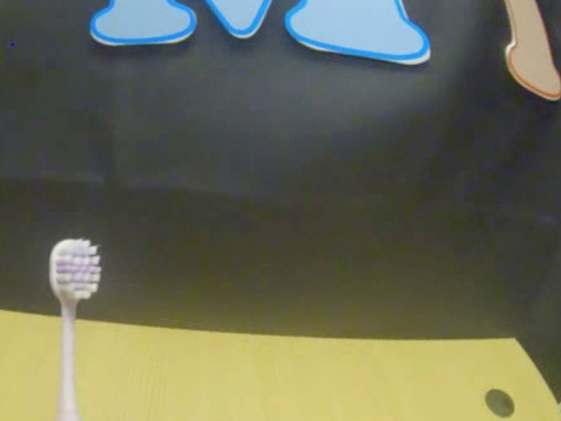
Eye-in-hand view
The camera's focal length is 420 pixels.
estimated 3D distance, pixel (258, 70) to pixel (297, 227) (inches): 7.2
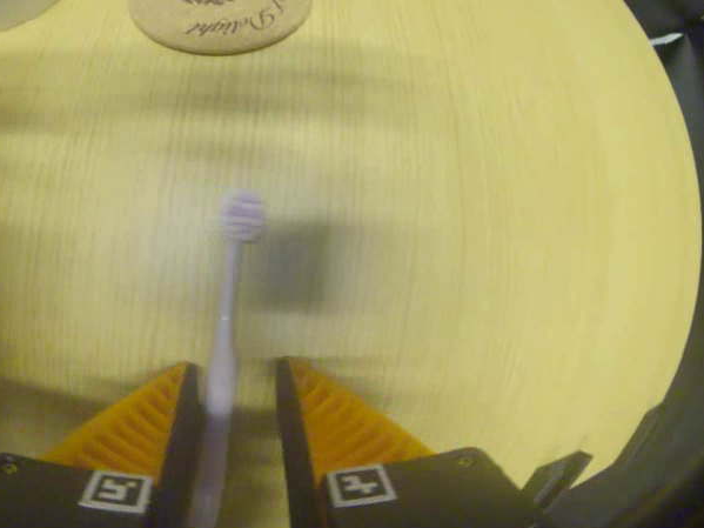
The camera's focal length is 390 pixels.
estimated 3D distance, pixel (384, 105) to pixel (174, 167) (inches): 3.8
